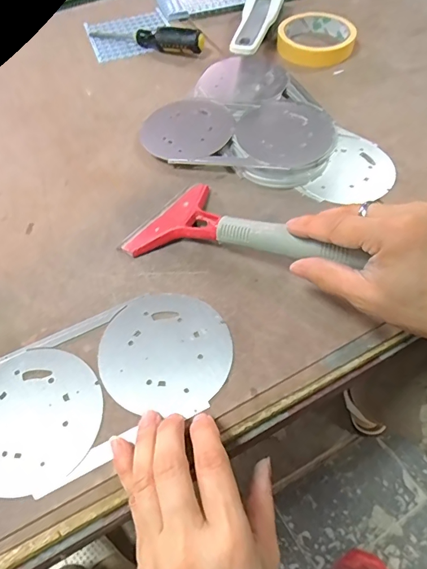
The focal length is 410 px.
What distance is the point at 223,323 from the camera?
31.3 centimetres

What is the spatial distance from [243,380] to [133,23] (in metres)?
0.54

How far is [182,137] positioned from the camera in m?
0.43

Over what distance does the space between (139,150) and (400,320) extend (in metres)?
0.30

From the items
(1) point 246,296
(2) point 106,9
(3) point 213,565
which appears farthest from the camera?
(2) point 106,9

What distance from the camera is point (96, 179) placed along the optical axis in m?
0.41

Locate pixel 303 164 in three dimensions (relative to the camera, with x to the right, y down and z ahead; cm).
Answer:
(8.7, -11.5, 39.9)

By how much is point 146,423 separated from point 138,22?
561 mm

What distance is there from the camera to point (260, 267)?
34.2 centimetres

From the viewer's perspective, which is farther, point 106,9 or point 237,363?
point 106,9

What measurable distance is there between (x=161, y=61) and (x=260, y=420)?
46.4cm

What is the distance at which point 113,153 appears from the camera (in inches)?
16.97

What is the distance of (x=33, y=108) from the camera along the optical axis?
0.48 meters

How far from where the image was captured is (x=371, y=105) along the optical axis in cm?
46.8

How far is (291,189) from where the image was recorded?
390mm

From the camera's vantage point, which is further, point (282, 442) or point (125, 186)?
point (282, 442)

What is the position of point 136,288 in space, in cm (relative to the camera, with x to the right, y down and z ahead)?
(-6.2, 0.3, 33.3)

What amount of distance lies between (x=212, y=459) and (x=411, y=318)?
0.14m

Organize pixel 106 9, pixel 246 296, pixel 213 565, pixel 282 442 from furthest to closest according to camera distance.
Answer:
1. pixel 282 442
2. pixel 106 9
3. pixel 246 296
4. pixel 213 565

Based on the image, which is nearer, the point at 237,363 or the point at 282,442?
the point at 237,363

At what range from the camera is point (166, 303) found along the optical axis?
1.063ft

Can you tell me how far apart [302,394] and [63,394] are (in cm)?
16.5

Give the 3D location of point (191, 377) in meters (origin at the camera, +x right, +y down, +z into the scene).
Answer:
(-0.016, 0.065, 0.290)
